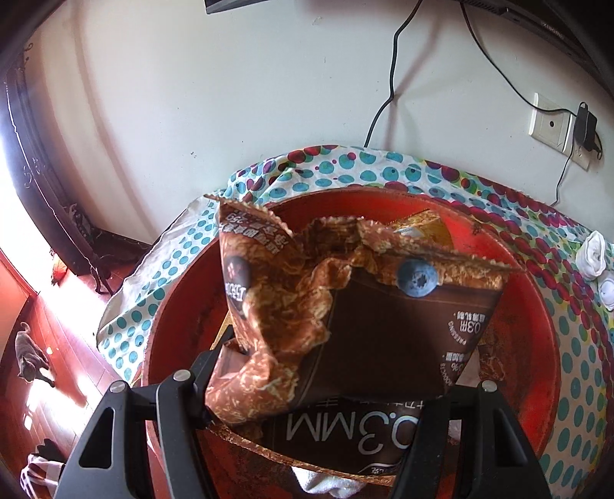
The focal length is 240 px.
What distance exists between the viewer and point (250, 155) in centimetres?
48.7

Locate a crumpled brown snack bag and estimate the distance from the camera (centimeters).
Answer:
[368,330], 6.0 centimeters

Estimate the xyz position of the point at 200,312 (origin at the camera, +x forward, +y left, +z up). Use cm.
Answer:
(19.6, 9.3, -4.3)

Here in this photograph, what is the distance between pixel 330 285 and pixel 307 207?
0.640ft

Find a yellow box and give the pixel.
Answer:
[422,227]

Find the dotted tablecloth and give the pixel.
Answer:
[576,384]

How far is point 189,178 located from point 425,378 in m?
0.729

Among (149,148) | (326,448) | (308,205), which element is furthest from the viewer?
(149,148)

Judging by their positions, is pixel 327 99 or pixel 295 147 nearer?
pixel 327 99

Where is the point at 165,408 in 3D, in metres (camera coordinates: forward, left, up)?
(0.054, 0.042, -0.044)

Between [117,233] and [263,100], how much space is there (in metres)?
1.503

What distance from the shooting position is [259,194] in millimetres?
376

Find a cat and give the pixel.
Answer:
[29,357]

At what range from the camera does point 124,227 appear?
3.649 ft

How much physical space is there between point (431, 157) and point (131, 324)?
2.121 feet

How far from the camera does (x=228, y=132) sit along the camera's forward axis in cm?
45.3

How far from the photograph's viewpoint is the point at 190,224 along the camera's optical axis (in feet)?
1.815

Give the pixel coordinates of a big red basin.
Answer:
(537, 346)

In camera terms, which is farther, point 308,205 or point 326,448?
point 308,205

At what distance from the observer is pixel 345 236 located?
72mm

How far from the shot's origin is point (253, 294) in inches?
2.56

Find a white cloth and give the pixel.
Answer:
(326, 486)

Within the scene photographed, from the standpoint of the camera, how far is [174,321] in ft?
0.551
